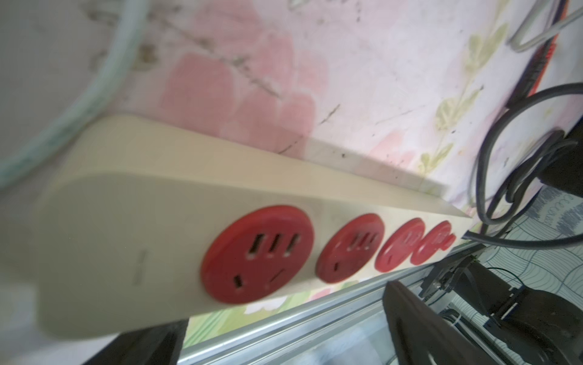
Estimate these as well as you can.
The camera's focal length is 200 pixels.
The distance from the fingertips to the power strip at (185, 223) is 6.7 cm.
